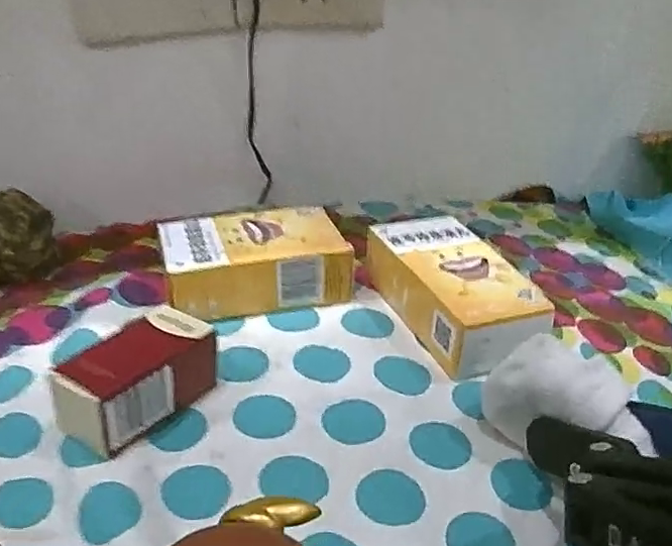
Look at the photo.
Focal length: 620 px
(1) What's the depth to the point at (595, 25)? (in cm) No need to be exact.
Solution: about 39 cm
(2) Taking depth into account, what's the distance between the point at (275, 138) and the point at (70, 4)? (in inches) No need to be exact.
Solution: about 6 in
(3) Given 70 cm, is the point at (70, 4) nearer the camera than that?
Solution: yes
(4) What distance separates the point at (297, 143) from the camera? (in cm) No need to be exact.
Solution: about 38 cm
